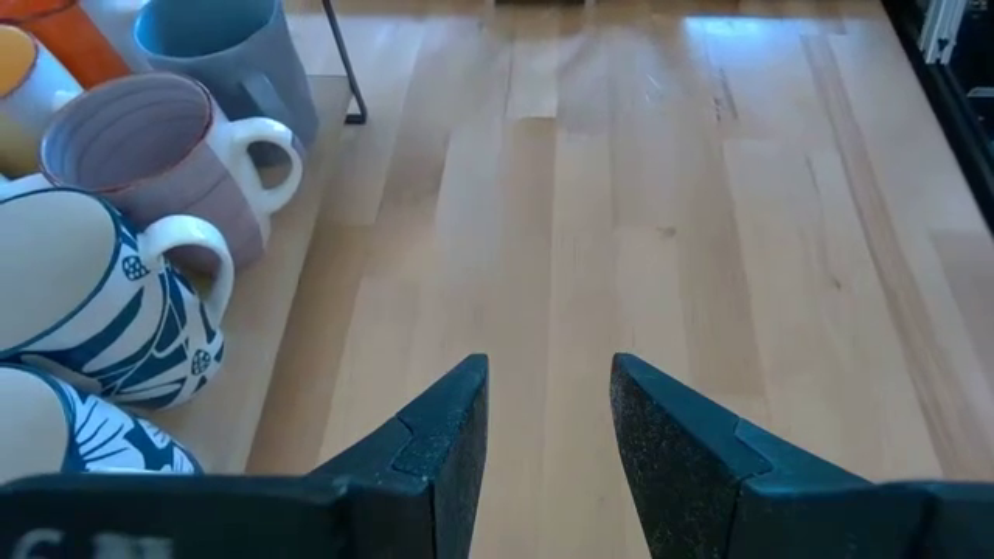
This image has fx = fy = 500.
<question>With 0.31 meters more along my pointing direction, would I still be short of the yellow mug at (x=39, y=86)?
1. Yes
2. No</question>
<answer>2. No</answer>
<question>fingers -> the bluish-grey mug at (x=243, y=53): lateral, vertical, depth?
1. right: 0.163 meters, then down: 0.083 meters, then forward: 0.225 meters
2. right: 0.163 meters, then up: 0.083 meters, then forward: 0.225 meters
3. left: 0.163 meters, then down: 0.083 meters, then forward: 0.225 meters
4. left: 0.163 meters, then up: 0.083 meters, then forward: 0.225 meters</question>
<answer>4. left: 0.163 meters, then up: 0.083 meters, then forward: 0.225 meters</answer>
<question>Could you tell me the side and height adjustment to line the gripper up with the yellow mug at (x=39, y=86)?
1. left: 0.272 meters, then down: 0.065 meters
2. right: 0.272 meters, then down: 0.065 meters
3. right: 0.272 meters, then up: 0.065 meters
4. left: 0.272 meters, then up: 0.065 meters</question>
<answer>4. left: 0.272 meters, then up: 0.065 meters</answer>
